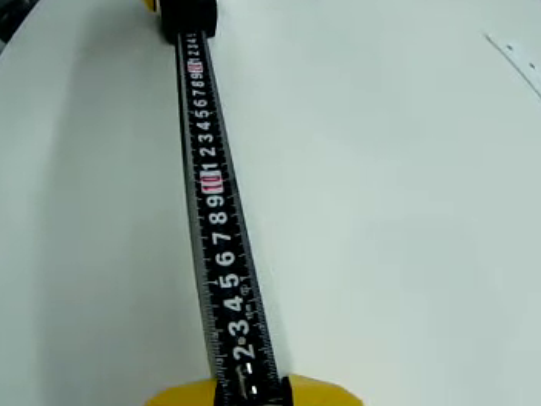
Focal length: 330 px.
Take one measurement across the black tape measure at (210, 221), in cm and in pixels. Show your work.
True size ≈ 2.3 cm
Edges: (190, 226), (241, 215)
Size in the image = sqrt((241 - 190)^2 + (226 - 215)^2) = 52 px
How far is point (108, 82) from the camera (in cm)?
21.7
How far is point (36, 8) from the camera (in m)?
0.335
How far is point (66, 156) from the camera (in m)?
0.186
